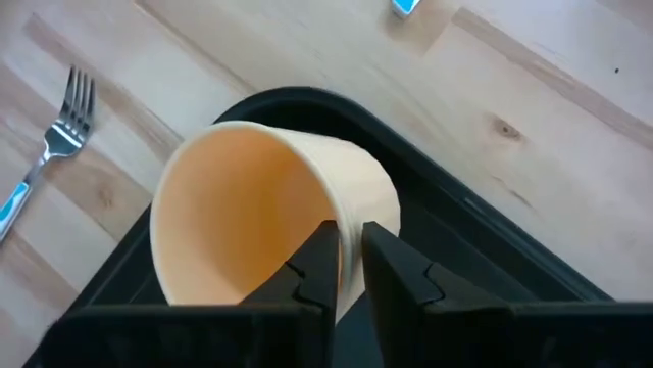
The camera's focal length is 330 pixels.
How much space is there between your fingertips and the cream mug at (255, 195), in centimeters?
6.6 centimetres

